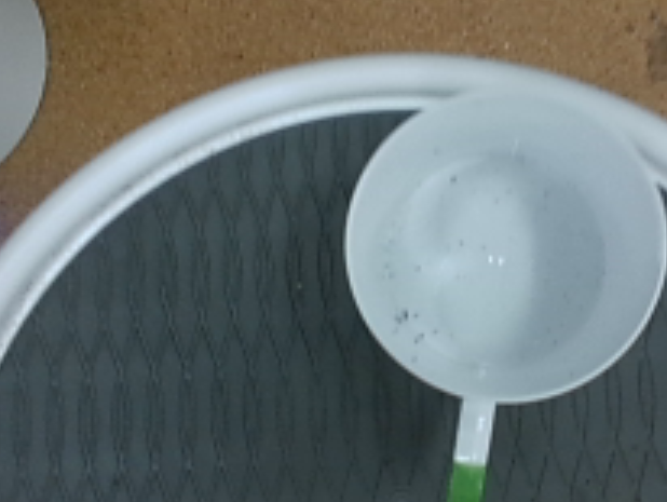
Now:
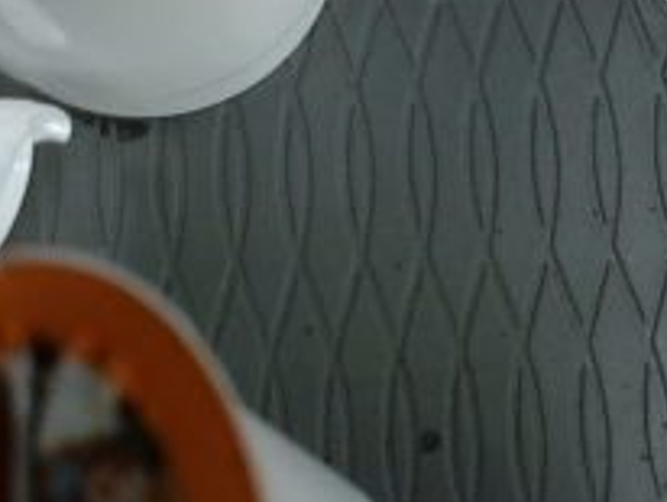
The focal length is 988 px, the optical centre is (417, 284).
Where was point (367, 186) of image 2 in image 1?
[618, 405]
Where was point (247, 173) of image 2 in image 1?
[555, 398]
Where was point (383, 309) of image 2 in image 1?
[628, 471]
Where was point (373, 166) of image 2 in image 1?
[622, 394]
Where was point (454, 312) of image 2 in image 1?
out of view
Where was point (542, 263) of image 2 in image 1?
out of view
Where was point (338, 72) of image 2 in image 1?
hidden
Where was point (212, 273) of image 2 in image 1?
[538, 452]
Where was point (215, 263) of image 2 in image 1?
[540, 446]
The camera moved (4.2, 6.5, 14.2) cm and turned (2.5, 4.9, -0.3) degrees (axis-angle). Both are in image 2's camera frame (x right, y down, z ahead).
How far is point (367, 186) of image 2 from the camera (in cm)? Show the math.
In image 1: (618, 405)
Lens distortion: small
With the camera's turn undone = (618, 405) rotated by (-2.5, -4.9, 0.3) degrees = (532, 448)
Parallax in y = 448 - 186 = 262 px
Pixels from centre = 448 - 284 = 164 px
Depth = (focal length × move down - pixels from centre × move ahead) / parallax = (988 × 6.5 - 164 × 14.2) / 262 = (6422 - 2328.8) / 262 = 4093.2 / 262 = 15.6 cm
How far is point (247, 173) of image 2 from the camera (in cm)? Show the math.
In image 1: (555, 398)
Lens distortion: small
With the camera's turn undone = (555, 398) rotated by (-2.5, -4.9, 0.3) degrees = (470, 441)
Parallax in y = 441 - 173 = 268 px
Pixels from centre = 441 - 284 = 157 px
Depth = (focal length × move down - pixels from centre × move ahead) / parallax = (988 × 6.5 - 157 × 14.2) / 268 = (6422 - 2229.4) / 268 = 4192.6 / 268 = 15.6 cm
